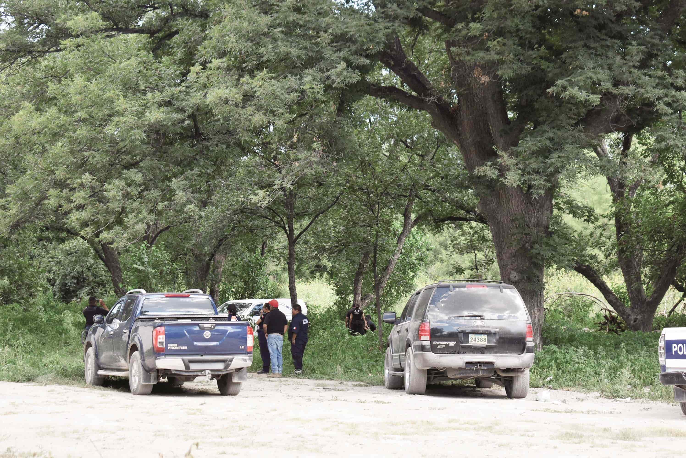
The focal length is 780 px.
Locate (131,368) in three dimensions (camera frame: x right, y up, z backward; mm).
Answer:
(-3635, -2401, -13477)

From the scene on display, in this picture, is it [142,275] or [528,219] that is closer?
[528,219]

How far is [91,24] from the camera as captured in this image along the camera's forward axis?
1931 cm

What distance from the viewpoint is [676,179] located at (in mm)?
23094

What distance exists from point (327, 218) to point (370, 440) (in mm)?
22880

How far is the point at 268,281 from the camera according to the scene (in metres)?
38.1

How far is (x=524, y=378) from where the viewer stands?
12805mm

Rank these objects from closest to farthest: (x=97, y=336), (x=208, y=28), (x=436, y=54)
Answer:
(x=97, y=336) < (x=208, y=28) < (x=436, y=54)

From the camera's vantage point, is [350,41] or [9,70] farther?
[9,70]

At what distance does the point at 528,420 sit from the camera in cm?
961

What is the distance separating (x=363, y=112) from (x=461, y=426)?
17.9 metres

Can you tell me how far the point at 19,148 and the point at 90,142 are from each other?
5421mm

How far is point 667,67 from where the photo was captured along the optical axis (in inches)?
658

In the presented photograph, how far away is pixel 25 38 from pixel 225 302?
15.9 meters

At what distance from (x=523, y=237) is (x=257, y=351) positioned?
8.70 m

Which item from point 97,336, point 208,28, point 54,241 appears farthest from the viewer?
point 54,241

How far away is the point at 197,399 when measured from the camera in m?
12.5

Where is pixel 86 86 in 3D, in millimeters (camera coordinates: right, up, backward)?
(-6065, 3362, -18531)

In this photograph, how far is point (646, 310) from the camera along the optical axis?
1016 inches

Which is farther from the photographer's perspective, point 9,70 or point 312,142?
point 9,70

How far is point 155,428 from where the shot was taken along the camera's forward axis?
867 cm

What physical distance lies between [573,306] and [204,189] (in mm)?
21782

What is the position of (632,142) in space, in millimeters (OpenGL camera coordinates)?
(10160, 3040, -27547)
